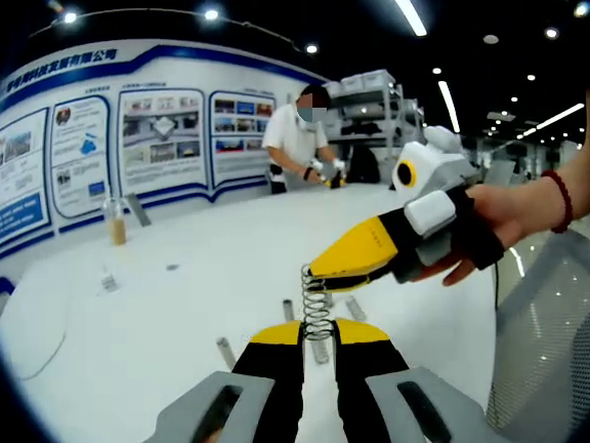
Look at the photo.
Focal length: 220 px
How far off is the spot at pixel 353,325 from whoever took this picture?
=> approx. 0.09 metres
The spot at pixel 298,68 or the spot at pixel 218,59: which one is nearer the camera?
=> the spot at pixel 218,59
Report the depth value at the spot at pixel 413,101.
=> approx. 2.74 metres
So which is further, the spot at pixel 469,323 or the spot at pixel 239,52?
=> the spot at pixel 239,52
